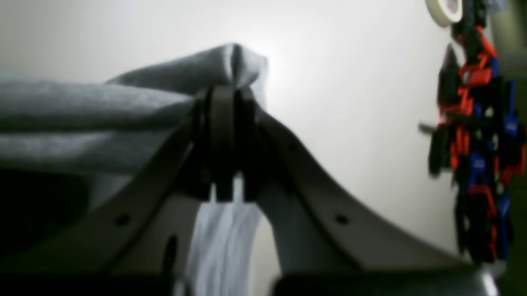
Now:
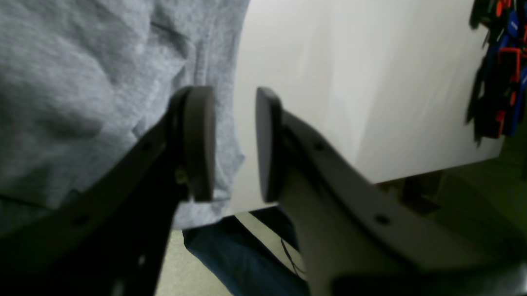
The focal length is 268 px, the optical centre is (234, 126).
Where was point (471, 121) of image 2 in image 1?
[465, 250]
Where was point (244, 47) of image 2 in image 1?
[234, 264]
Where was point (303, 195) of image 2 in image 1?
on the gripper
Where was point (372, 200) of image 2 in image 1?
on the gripper
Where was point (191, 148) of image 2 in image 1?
on the gripper
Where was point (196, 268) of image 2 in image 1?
out of view
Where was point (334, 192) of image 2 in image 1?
on the gripper
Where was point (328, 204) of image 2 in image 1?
on the gripper
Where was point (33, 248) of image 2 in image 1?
on the gripper
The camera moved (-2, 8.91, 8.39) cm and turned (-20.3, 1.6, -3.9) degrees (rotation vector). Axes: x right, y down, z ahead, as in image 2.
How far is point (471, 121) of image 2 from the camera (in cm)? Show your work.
Match in image 1: (465, 250)
Lens distortion: small
Without the rotation = (465, 250) rotated by (20.3, -1.6, 3.9) degrees = (426, 159)
Shift in x = 426 - 471 = -45 px
Pixels from centre = 426 - 234 = 192 px
Depth = (focal length · move right - pixels from centre · move ahead) / shift = (268 · (-2) - 192 · 8.39) / (-45) = (-536 - 1610.88) / (-45) = -2146.88 / (-45) = 47.7 cm
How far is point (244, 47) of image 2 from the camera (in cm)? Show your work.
Match in image 1: (234, 264)
Lens distortion: small
Without the rotation = (234, 264) rotated by (20.3, -1.6, 3.9) degrees = (221, 158)
Shift in y = 158 - 47 = 111 px
Pixels from centre = 158 - 126 = 32 px
Depth = (focal length · move down - pixels from centre · move ahead) / shift = (268 · 8.91 - 32 · 8.39) / 111 = (2387.88 - 268.48) / 111 = 2119.4 / 111 = 19.1 cm
